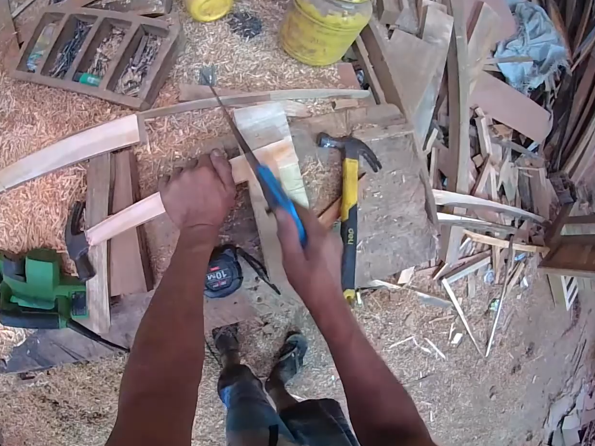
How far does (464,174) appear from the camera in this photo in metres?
0.96

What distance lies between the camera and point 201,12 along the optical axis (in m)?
0.47

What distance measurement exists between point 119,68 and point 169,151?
201 mm

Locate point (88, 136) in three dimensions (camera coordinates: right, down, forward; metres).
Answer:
(-0.317, -0.145, 0.359)

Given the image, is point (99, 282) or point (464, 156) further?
point (464, 156)

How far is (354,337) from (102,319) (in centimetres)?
42.4

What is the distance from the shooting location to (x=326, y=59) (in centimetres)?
55.3

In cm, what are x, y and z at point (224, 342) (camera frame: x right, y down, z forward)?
(-30.4, 50.3, 114.9)

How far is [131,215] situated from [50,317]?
222 millimetres

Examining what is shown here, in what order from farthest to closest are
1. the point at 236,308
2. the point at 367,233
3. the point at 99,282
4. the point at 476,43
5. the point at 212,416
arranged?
1. the point at 212,416
2. the point at 476,43
3. the point at 367,233
4. the point at 236,308
5. the point at 99,282

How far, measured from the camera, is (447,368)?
133.9 cm

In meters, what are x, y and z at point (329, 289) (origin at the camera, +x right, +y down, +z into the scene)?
(0.041, 0.083, 0.365)

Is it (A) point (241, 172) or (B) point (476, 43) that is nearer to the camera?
(A) point (241, 172)

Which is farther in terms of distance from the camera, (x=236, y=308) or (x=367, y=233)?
(x=367, y=233)

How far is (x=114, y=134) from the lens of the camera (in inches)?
14.61

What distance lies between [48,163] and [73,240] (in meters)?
0.14

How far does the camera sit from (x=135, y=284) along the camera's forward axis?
0.44m

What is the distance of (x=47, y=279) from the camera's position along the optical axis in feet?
1.17

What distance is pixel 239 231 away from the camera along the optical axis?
53.4cm

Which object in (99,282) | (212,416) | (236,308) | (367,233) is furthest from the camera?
(212,416)

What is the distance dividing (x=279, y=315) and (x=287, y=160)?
2.952 feet

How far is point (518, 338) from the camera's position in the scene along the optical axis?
1453 millimetres

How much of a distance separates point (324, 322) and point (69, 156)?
464 millimetres
